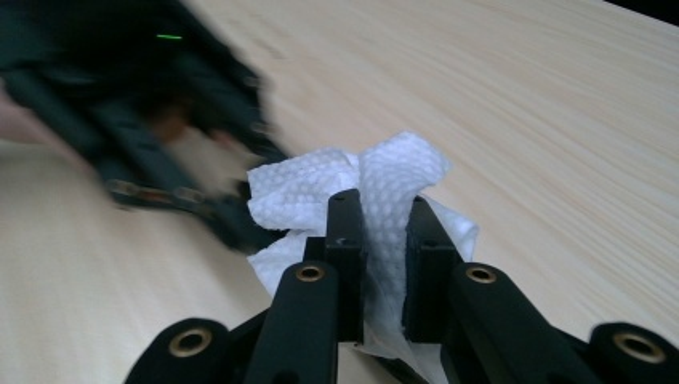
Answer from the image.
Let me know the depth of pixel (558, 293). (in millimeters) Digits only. 176
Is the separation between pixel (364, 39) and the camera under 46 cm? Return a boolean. true
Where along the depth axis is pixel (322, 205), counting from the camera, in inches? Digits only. 3.8
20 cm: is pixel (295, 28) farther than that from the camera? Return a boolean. true
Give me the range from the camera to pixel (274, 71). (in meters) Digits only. 0.298
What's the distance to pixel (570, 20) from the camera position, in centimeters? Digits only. 35.2
